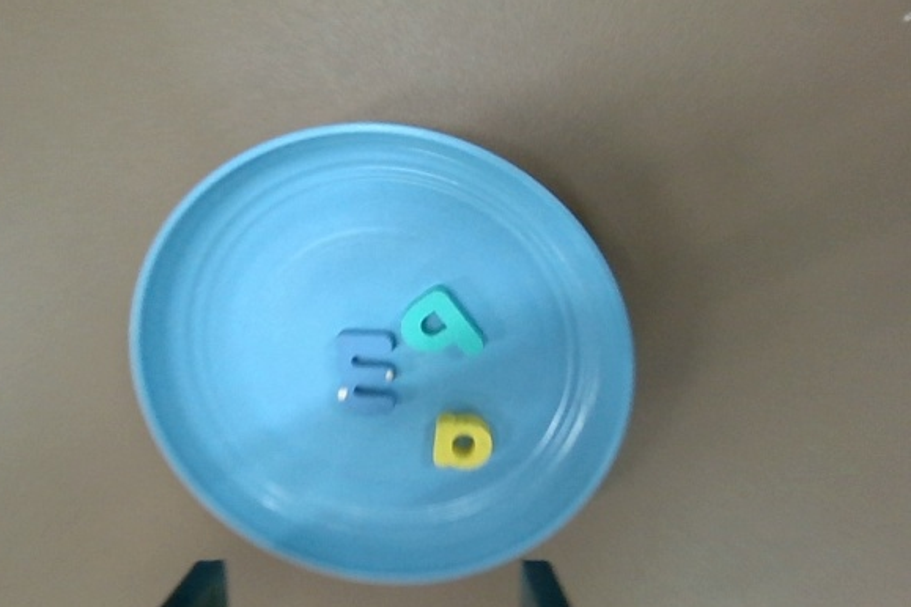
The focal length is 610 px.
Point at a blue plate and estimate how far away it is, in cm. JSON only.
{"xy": [298, 368], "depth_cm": 26.2}
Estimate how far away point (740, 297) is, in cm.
23.7
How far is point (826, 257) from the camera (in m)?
0.228
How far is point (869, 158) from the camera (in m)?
0.213
